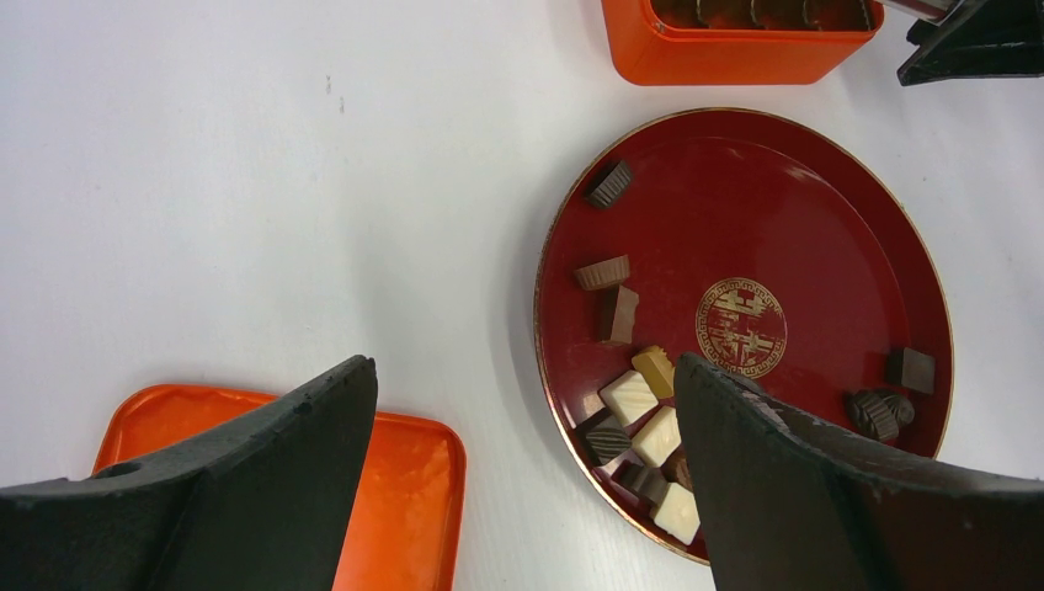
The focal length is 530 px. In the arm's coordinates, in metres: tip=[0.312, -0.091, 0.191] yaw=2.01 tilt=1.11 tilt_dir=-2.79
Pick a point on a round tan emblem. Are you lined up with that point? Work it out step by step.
Round tan emblem: pixel (741, 323)
Spot straight below the gripper: (473, 391)
Offset right in the picture ≈ 0.182 m
Offset up in the picture ≈ 0.046 m
Picture right, in the arm's axes = (cos(yaw), sin(yaw)) = (cos(2.01), sin(2.01)) = (-0.425, 0.905)
Picture up, in the arm's axes = (-sin(yaw), cos(yaw)) = (-0.905, -0.425)
Move = offset right * picture right + offset up * picture up = 0.182 * (-0.425, 0.905) + 0.046 * (-0.905, -0.425) = (-0.119, 0.145) m
Target = tip + move = (0.312, -0.091) + (-0.119, 0.145) = (0.193, 0.054) m
Distance to move = sqrt((-0.119)^2 + 0.145^2) = 0.188 m
Lined up (within 0.02 m)? 0.188 >= 0.02, so no
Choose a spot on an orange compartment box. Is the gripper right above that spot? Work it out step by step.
Orange compartment box: pixel (665, 54)
Spot straight below the gripper: (473, 391)
Offset right in the picture ≈ 0.120 m
Offset up in the picture ≈ 0.219 m
Picture right, in the arm's axes = (cos(yaw), sin(yaw)) = (cos(2.01), sin(2.01)) = (-0.425, 0.905)
Picture up, in the arm's axes = (-sin(yaw), cos(yaw)) = (-0.905, -0.425)
Move = offset right * picture right + offset up * picture up = 0.120 * (-0.425, 0.905) + 0.219 * (-0.905, -0.425) = (-0.249, 0.016) m
Target = tip + move = (0.312, -0.091) + (-0.249, 0.016) = (0.063, -0.075) m
Distance to move = sqrt((-0.249)^2 + 0.016^2) = 0.250 m
Lined up (within 0.02 m)? 0.250 >= 0.02, so no
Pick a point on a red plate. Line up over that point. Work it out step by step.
Red plate: pixel (755, 218)
Spot straight below the gripper: (473, 391)
Offset right in the picture ≈ 0.199 m
Offset up in the picture ≈ 0.123 m
Picture right, in the arm's axes = (cos(yaw), sin(yaw)) = (cos(2.01), sin(2.01)) = (-0.425, 0.905)
Picture up, in the arm's axes = (-sin(yaw), cos(yaw)) = (-0.905, -0.425)
Move = offset right * picture right + offset up * picture up = 0.199 * (-0.425, 0.905) + 0.123 * (-0.905, -0.425) = (-0.196, 0.128) m
Target = tip + move = (0.312, -0.091) + (-0.196, 0.128) = (0.116, 0.037) m
Distance to move = sqrt((-0.196)^2 + 0.128^2) = 0.234 m
Lined up before the move (within 0.02 m)? 0.234 >= 0.02, so no
